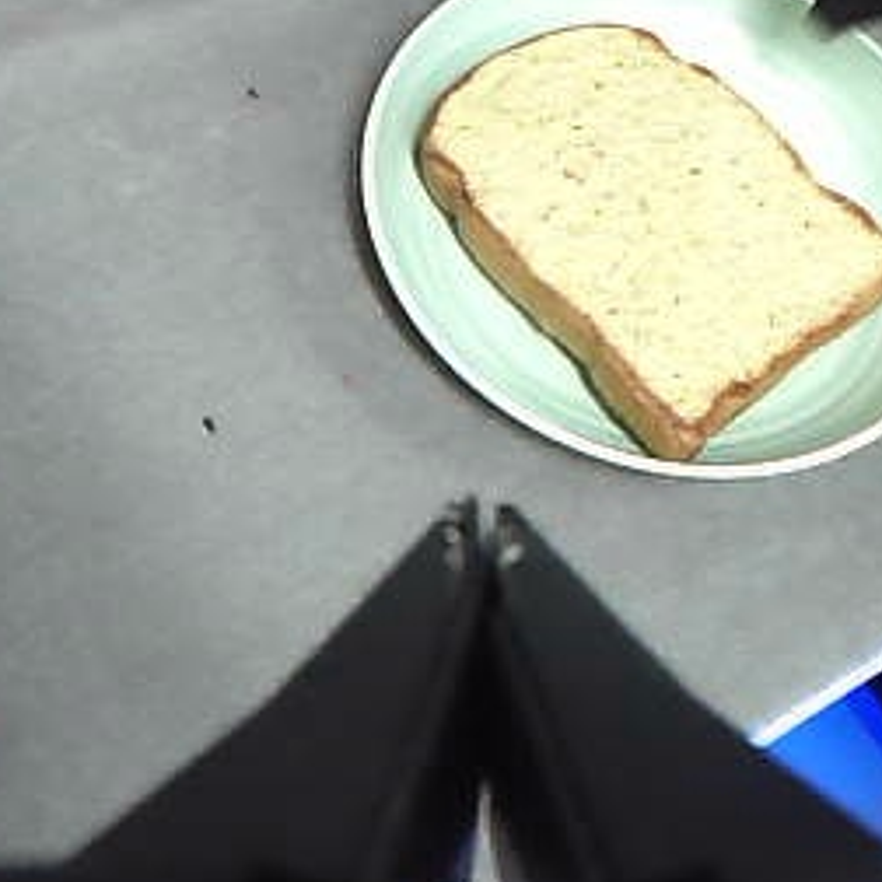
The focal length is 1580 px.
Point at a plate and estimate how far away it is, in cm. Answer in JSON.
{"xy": [831, 92], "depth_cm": 54.8}
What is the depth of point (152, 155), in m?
0.512
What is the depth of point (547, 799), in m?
0.091
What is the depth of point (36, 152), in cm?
50.6
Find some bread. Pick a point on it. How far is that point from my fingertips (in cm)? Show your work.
Where the fingertips would meet: at (479, 556), depth ≈ 13.3 cm
Bread: at (607, 180), depth ≈ 50.1 cm
Ahead = object depth - fingertip depth = 50.1 - 13.3 = 36.8 cm
Right of the fingertips ≈ 4.0 cm
Down from the fingertips ≈ -4.4 cm
Straight-line distance = √(ahead² + right² + down²) = √(36.8² + 4.0² + (-4.4)²) = 37.3 cm
